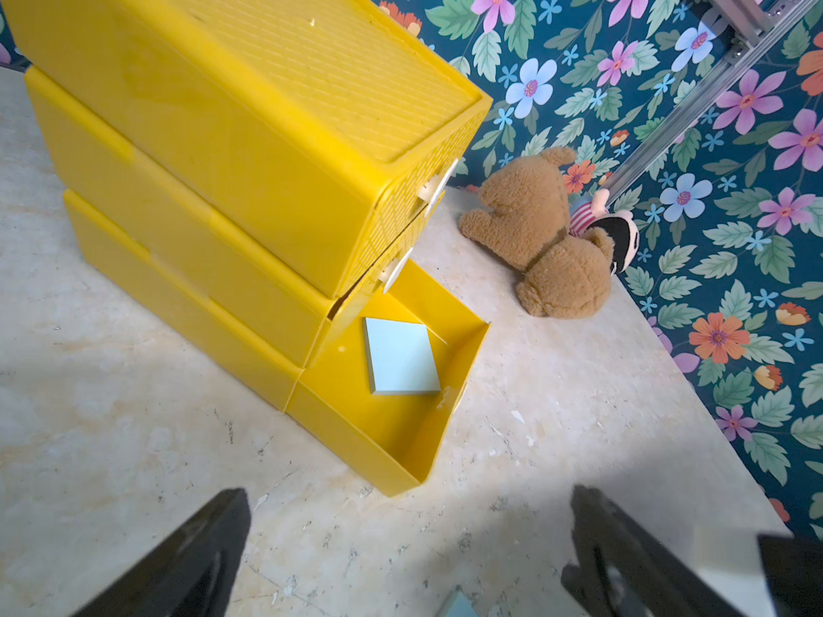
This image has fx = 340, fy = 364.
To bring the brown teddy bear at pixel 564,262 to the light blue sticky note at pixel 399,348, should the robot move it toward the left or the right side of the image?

Left

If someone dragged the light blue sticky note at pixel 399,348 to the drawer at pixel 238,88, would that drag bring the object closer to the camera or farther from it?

Closer

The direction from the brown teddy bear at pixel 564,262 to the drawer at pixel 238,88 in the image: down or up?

Up

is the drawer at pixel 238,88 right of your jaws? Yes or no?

No

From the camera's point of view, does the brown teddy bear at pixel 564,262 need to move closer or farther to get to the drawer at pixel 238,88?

Closer

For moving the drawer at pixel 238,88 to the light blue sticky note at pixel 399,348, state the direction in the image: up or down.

Down

